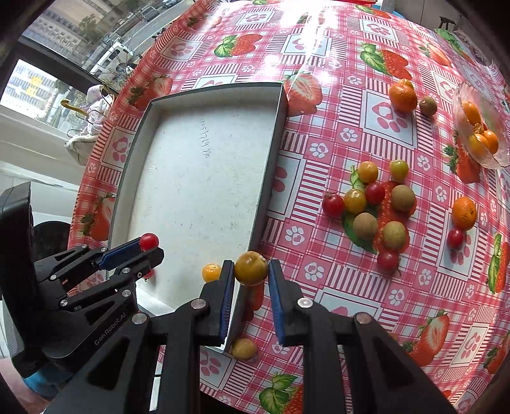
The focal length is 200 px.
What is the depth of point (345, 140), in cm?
17.9
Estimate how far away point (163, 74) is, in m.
0.269
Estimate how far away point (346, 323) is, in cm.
6.6
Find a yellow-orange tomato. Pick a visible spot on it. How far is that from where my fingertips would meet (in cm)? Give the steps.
Where the fingertips would meet: pixel (252, 271), depth ≈ 12.9 cm
Yellow-orange tomato: pixel (250, 267), depth ≈ 11.0 cm
Forward = object depth − fingertip depth = 11.0 − 12.9 = -1.9 cm
Right of the fingertips ≈ -0.1 cm
Down from the fingertips ≈ -0.8 cm
Straight-line distance = √(forward² + right² + down²) = √((-1.9)² + (-0.1)² + (-0.8)²) = 2.1 cm
